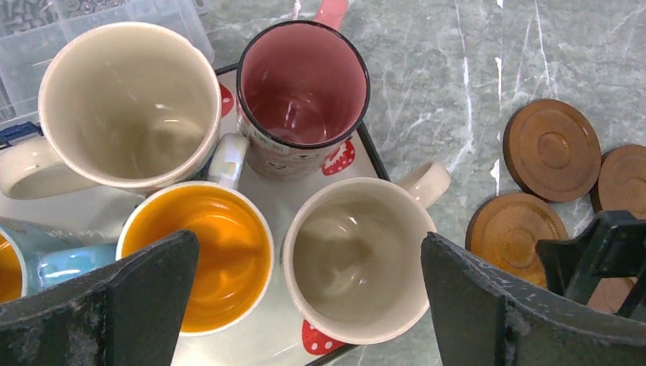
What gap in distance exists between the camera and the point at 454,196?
403 millimetres

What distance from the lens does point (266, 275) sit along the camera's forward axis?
0.784 feet

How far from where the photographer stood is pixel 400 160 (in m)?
0.399

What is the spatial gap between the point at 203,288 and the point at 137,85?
6.41 inches

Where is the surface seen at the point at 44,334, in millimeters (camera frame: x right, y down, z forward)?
(-47, 26, 69)

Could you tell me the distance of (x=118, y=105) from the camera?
11.21 inches

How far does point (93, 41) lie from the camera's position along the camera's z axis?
0.737 ft

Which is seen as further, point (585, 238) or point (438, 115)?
point (438, 115)

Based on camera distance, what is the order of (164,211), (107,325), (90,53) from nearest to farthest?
(107,325)
(90,53)
(164,211)

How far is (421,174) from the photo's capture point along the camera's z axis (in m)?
0.266

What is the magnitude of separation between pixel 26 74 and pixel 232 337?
260 mm

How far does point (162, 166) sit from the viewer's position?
1.132ft

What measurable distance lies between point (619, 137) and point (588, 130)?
0.053 metres

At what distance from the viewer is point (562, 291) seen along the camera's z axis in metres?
0.327

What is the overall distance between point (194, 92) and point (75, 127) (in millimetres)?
79

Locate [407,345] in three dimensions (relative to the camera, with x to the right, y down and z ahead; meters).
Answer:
(0.076, 0.147, 0.368)

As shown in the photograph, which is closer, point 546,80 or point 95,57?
point 95,57

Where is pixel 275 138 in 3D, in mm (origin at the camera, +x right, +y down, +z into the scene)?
(-29, -27, 253)

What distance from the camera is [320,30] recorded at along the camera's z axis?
0.899ft

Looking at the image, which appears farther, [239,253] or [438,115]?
[438,115]

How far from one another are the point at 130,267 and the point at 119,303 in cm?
1.2

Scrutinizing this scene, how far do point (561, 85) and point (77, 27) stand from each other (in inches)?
18.69

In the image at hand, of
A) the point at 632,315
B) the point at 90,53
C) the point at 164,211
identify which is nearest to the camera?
the point at 90,53
